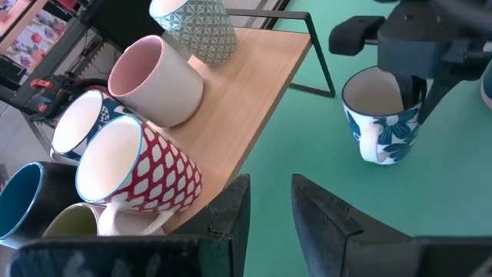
Operator: In the end effector's frame, where vertically is the dark blue mug near [38, 193] compared with the gripper's line of pointing?
Robot: down 83mm
Operator: After going 86mm forward, am I still short of the dark blue mug near [38, 193]?
Robot: yes
Operator: Is the blue-flowered mug near [383, 123] less than 110mm from where the fingers end?
Robot: no
Operator: What's the sideways correction so the jaws line up with the dark blue mug near [38, 193]?
Robot: left 228mm
